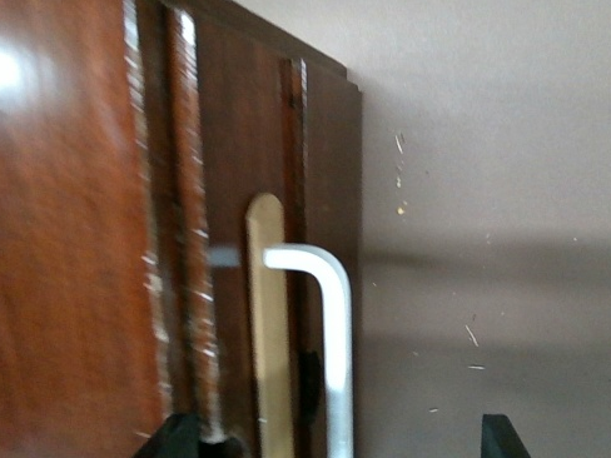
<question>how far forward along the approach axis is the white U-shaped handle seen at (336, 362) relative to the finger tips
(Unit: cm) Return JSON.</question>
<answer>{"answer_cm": 3}</answer>
